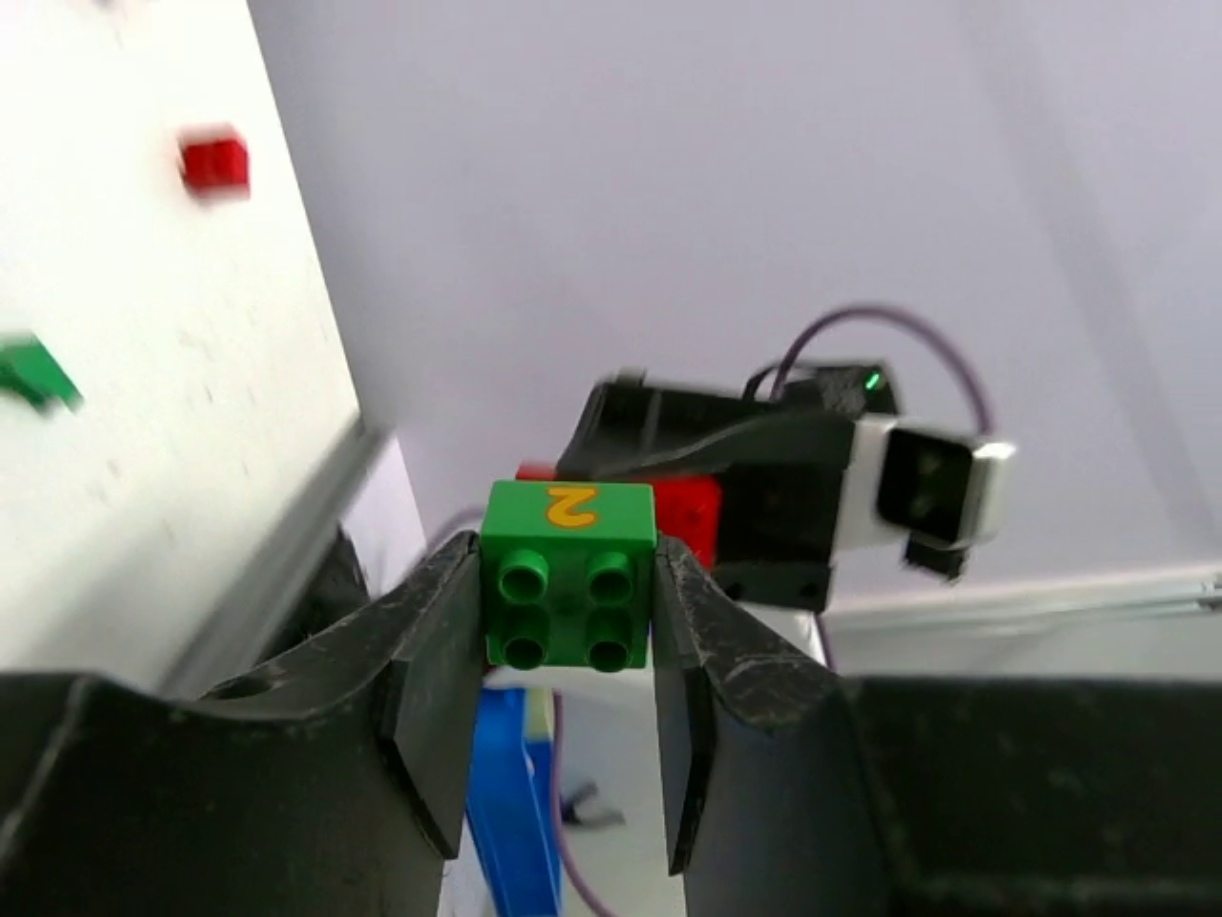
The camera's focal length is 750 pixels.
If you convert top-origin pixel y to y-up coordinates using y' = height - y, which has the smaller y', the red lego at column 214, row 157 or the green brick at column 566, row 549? The green brick
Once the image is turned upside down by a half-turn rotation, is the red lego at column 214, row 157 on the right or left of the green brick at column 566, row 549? Right
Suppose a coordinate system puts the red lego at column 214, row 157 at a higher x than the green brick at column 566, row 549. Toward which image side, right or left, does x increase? Left
